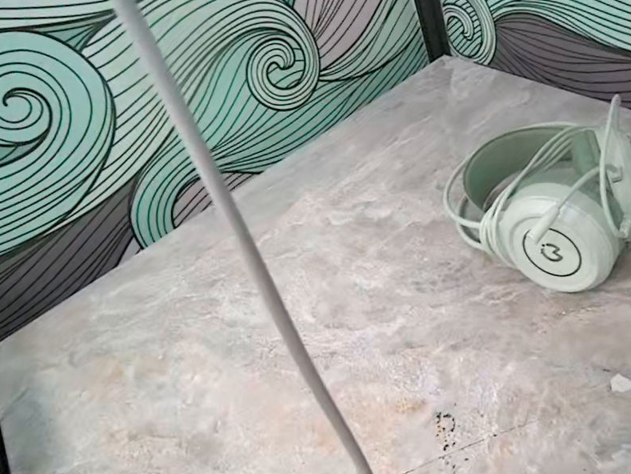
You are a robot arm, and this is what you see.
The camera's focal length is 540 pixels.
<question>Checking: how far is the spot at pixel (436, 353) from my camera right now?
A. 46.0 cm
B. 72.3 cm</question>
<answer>A</answer>
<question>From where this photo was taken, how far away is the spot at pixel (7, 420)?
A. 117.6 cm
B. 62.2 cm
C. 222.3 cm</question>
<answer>B</answer>
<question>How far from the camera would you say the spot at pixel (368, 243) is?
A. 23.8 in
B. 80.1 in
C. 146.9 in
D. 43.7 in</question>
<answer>A</answer>
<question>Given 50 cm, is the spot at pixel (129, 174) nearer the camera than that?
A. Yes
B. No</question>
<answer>B</answer>
